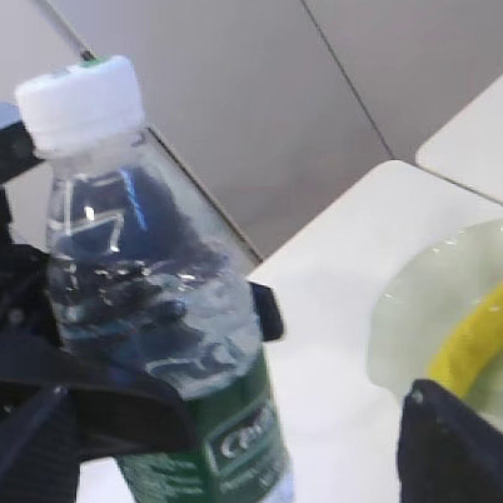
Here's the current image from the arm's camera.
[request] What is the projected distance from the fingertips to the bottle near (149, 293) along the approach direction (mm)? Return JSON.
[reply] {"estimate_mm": 58}
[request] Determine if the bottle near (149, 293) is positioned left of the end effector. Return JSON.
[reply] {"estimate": true}
